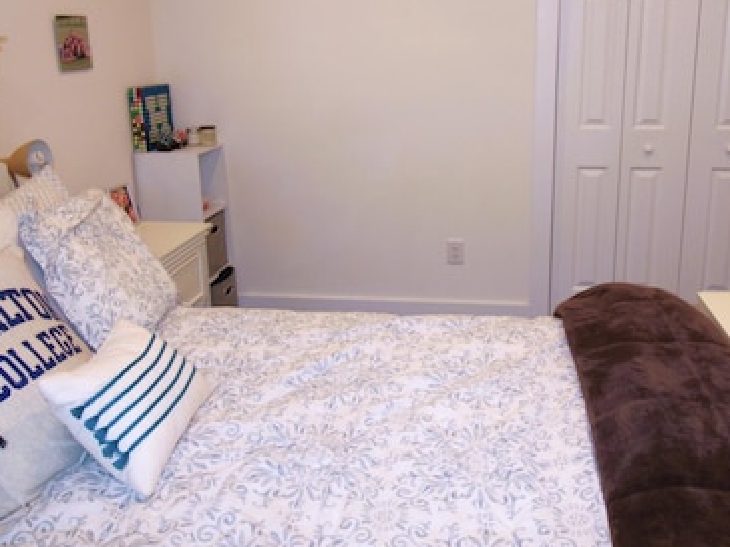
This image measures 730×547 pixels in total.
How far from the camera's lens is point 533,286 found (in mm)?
3409

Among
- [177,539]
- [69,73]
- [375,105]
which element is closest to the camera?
[177,539]

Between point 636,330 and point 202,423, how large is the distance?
1022mm

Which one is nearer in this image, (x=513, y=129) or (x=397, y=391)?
(x=397, y=391)

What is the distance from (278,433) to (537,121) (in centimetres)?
215

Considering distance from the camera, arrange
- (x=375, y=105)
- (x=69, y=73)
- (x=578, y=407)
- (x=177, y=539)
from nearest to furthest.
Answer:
(x=177, y=539) → (x=578, y=407) → (x=69, y=73) → (x=375, y=105)

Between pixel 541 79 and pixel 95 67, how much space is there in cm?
186

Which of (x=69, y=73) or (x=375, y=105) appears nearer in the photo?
(x=69, y=73)

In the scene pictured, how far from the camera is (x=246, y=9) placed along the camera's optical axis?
3269 mm

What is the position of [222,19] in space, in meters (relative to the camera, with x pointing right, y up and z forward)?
(-0.65, 1.16, 3.30)

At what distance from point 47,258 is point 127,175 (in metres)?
1.60

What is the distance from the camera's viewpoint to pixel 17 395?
1.35 meters

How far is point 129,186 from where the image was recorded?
3268mm

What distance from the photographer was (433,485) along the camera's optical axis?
1317 mm

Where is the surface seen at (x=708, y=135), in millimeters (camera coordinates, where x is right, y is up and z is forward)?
(1532, 612, 3084)

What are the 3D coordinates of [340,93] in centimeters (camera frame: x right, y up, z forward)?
(-11, 83, 330)

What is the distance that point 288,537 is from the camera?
4.01 feet

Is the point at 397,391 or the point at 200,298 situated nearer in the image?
the point at 397,391

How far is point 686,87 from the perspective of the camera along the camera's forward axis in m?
3.04

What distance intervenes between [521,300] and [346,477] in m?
2.26

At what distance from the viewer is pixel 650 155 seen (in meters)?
3.16

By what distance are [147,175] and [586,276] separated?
2069mm

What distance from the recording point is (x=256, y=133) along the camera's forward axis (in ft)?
11.3
